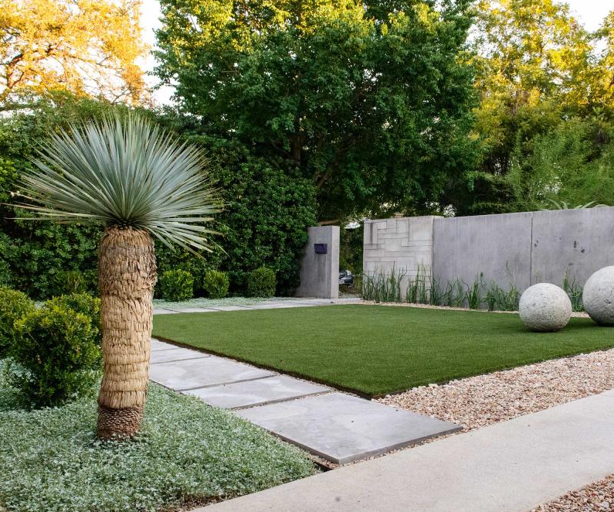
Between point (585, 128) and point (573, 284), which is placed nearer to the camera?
point (573, 284)

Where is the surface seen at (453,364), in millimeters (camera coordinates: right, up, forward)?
(1229, -910, 4334)

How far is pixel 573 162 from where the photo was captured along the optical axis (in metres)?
14.8

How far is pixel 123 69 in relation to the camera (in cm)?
1753

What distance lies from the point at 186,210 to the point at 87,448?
1.17 meters

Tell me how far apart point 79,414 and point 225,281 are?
8.46m

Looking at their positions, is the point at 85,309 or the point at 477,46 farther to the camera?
the point at 477,46

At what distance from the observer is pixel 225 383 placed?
3.83 metres

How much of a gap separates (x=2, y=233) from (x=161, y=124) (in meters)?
4.18

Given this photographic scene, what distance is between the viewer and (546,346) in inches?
204

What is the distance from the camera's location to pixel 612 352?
4.94 metres

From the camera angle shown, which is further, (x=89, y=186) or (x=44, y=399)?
(x=44, y=399)

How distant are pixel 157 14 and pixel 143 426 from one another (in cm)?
1351

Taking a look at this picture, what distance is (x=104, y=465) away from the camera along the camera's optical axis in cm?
217

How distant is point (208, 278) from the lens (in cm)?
1113

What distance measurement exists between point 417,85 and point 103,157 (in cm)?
1161

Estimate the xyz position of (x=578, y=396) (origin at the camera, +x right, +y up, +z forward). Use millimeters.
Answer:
(1836, -950, 3495)

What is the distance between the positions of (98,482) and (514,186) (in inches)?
594

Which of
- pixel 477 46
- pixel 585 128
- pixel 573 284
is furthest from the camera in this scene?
pixel 477 46

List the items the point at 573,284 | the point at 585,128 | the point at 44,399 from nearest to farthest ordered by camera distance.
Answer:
the point at 44,399 → the point at 573,284 → the point at 585,128

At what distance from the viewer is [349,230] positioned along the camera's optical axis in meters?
17.6

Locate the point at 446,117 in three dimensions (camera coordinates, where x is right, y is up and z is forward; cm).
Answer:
(355, 351, 1342)

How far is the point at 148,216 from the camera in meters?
2.32
